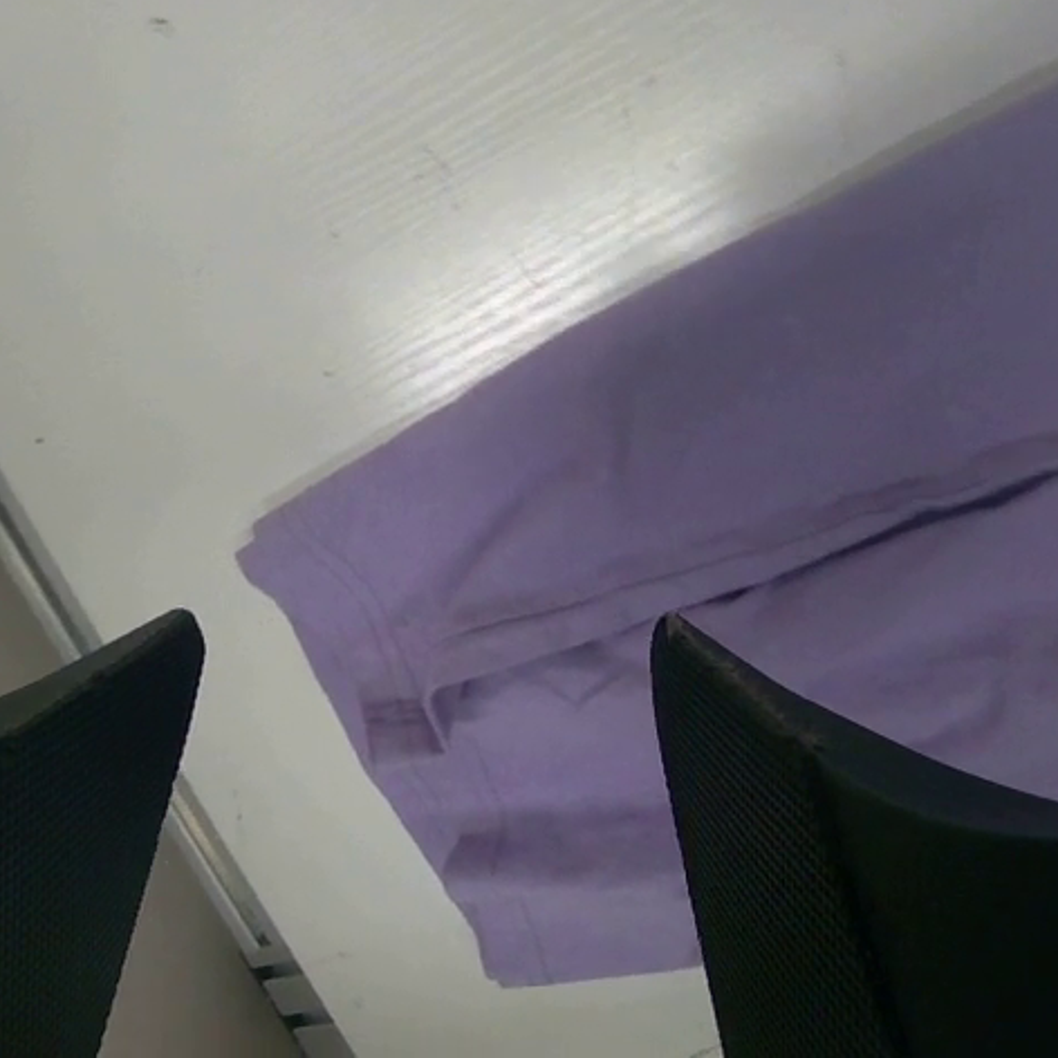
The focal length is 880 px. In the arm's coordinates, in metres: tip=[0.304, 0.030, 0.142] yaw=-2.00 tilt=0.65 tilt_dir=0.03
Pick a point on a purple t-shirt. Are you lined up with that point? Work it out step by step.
Purple t-shirt: at (866, 442)
Spot straight below the gripper: (577, 460)
Gap right in the image ≈ 0.080 m
Gap up in the image ≈ 0.011 m
Image right, in the arm's axes = (cos(yaw), sin(yaw)) = (cos(-2.00), sin(-2.00)) = (-0.416, -0.909)
Image up, in the arm's axes = (-sin(yaw), cos(yaw)) = (0.909, -0.416)
Move = gap right * image right + gap up * image up = 0.080 * (-0.416, -0.909) + 0.011 * (0.909, -0.416) = (-0.023, -0.077) m
Goal = tip + move = (0.304, 0.030) + (-0.023, -0.077) = (0.281, -0.047) m
Length of the move = sqrt((-0.023)^2 + (-0.077)^2) = 0.080 m
Lined up (within 0.02 m)? 0.080 >= 0.02, so no
